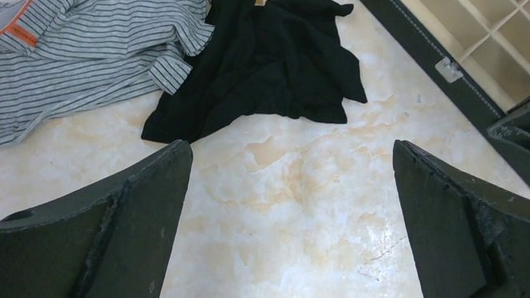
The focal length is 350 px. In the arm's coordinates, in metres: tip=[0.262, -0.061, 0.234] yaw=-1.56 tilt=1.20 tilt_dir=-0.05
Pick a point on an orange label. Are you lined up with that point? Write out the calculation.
Orange label: at (16, 30)
Going straight down, the gripper lands at: (257, 190)
Offset right in the picture ≈ -0.236 m
Offset up in the picture ≈ 0.142 m
Picture right, in the arm's axes = (cos(yaw), sin(yaw)) = (cos(-1.56), sin(-1.56)) = (0.011, -1.000)
Picture up, in the arm's axes = (-sin(yaw), cos(yaw)) = (1.000, 0.011)
Move = offset right × picture right + offset up × picture up = -0.236 × (0.011, -1.000) + 0.142 × (1.000, 0.011) = (0.139, 0.238) m
Target = tip + move = (0.262, -0.061) + (0.139, 0.238) = (0.401, 0.177) m
Length of the move = √(0.139² + 0.238²) = 0.276 m
Lined up (within 0.02 m)? 0.276 ≥ 0.02, so no
